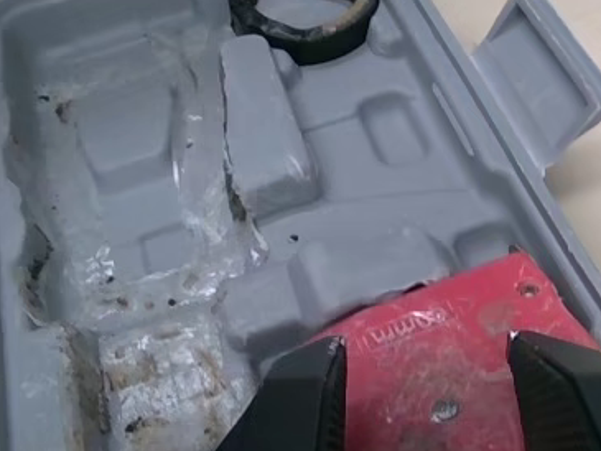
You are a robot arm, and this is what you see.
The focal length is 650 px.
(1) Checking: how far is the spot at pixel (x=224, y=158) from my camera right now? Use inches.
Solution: 6.5 inches
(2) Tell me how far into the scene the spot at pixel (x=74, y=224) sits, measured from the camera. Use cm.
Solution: 16.9 centimeters
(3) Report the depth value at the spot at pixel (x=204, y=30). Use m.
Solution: 0.206 meters
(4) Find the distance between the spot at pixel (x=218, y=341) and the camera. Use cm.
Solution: 14.1 centimeters
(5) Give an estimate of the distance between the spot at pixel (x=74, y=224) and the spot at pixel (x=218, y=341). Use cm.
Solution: 5.3 centimeters
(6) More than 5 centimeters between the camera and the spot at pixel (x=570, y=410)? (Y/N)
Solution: Y
